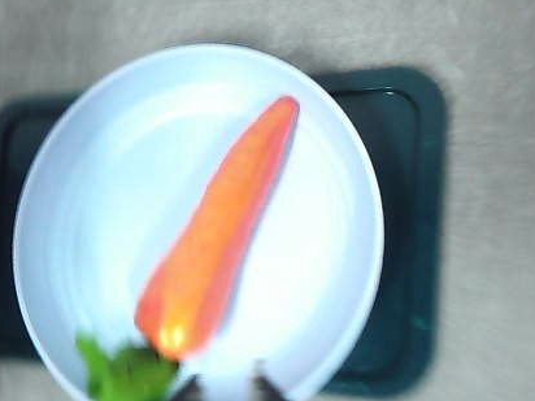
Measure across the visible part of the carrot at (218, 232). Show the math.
Physical size ≈ 13.6 cm
Endpoints: (158, 352), (287, 96)
Size in the image = √((287 − 158)² + (352 − 96)²) = 287 px
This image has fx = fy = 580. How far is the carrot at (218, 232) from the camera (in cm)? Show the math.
Depth = focal length × physical size ÷ size in the image = 580 × 13.6 ÷ 287 = 27.5 cm
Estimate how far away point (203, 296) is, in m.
0.27
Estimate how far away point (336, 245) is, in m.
0.28
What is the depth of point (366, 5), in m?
0.30
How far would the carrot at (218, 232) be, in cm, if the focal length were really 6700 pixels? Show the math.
Depth = focal length × physical size ÷ size in the image = 6700 × 13.6 ÷ 287 = 317.5 cm
